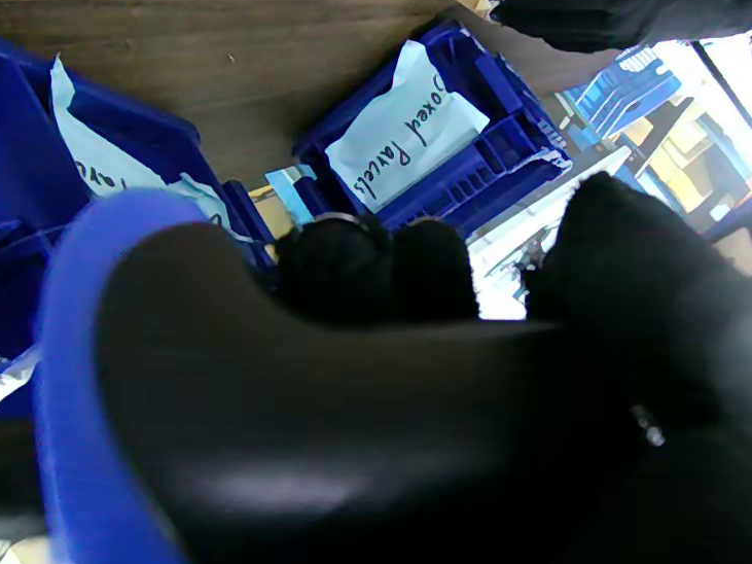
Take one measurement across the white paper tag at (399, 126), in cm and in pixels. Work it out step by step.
Physical span: about 12.4 cm
Edges: (341, 178), (444, 87)
Span in pixels = sqrt((444 - 341)^2 + (178 - 87)^2) = 137 px
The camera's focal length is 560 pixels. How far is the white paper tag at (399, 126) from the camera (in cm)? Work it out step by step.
Depth = focal length * physical span / span in pixels = 560 * 12.4 / 137 = 50.7 cm
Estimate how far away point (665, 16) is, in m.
0.38
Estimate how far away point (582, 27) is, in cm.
40.9
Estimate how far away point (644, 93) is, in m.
1.09
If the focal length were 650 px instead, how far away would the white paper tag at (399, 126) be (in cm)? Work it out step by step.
Depth = focal length * physical span / span in pixels = 650 * 12.4 / 137 = 58.8 cm
